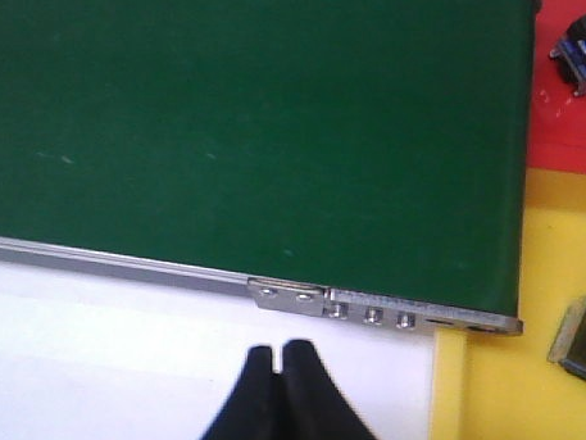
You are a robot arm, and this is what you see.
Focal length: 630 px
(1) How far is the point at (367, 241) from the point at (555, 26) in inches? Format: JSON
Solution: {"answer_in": 7.9}
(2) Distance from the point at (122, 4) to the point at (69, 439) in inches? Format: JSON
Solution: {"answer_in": 8.4}
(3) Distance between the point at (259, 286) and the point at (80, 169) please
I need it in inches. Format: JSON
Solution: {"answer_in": 3.7}
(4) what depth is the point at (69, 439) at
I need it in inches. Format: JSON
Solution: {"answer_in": 12.3}
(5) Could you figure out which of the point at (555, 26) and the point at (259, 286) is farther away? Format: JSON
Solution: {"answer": "point at (555, 26)"}
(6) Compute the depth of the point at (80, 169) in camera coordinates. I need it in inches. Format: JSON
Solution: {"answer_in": 10.8}
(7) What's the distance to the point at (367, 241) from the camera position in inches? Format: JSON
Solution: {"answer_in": 10.5}
